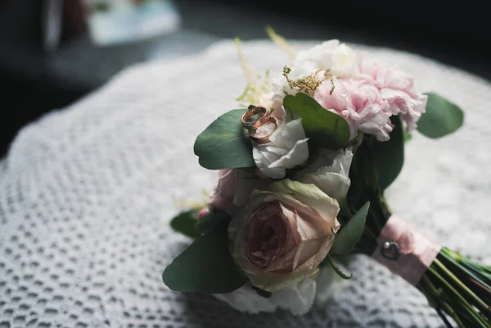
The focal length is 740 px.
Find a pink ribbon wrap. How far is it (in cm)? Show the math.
Pixel: (407, 250)
Endpoints: (384, 225), (425, 271)
Span in pixels = sqrt((425 - 384)^2 + (271 - 225)^2) = 62 px
Real span ≈ 4.5 cm
Depth = focal length * real span / span in pixels = 740 * 4.5 / 62 = 53.7 cm
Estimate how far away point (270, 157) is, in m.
0.48
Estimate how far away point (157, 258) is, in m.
0.61
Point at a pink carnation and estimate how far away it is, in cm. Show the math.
Pixel: (358, 105)
Endpoints: (322, 83), (391, 128)
Span in pixels = sqrt((391 - 322)^2 + (128 - 83)^2) = 82 px
Real span ≈ 5.5 cm
Depth = focal length * real span / span in pixels = 740 * 5.5 / 82 = 49.6 cm
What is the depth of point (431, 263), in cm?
54.2
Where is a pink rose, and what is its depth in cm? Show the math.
Pixel: (284, 234)
Endpoints: (245, 273), (323, 193)
Span in pixels = sqrt((323 - 245)^2 + (273 - 193)^2) = 112 px
Real span ≈ 7.3 cm
Depth = focal length * real span / span in pixels = 740 * 7.3 / 112 = 48.2 cm
